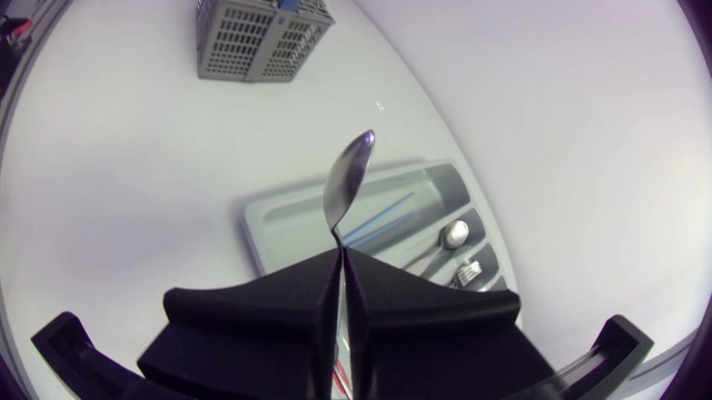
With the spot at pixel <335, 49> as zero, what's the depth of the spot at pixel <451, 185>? -0.067 m
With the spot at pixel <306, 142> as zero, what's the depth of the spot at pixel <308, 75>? 0.068 m
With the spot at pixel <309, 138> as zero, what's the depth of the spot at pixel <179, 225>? -0.137 m
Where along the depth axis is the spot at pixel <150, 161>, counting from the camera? 0.190 m
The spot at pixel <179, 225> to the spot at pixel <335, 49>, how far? 0.459 m
